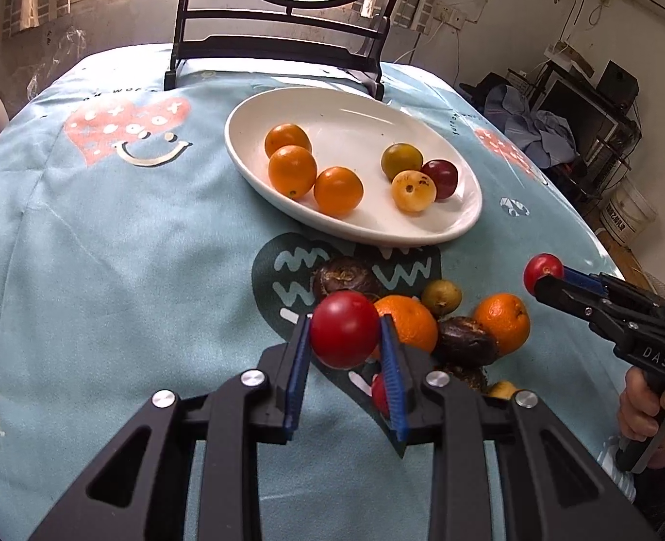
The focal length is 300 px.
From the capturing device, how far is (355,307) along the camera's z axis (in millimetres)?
114

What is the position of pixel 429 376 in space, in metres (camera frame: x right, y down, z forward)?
(0.028, 0.032, 0.082)

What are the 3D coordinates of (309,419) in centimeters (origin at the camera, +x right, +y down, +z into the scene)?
(-1.3, 7.9, 14.4)

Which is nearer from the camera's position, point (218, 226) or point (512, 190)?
point (218, 226)

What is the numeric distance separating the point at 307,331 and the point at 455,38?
1.459m

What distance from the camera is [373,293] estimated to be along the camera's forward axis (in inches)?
7.08

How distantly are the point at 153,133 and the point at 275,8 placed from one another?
897mm

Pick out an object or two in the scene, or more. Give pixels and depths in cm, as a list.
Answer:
- white plate (460, 225): 22.6 cm
- cherry tomato (344, 329): 11.0 cm

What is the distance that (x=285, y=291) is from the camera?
187 millimetres

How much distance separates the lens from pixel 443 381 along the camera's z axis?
0.078 metres

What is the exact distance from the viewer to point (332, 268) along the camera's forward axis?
18.7 centimetres

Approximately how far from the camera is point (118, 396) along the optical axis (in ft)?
0.386

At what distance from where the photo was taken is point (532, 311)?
226 millimetres

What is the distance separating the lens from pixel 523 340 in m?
0.179

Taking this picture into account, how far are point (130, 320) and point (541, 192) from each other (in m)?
0.544

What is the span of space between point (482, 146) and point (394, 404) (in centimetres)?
46.6

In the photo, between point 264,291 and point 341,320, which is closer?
point 341,320

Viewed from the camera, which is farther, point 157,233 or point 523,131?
point 523,131
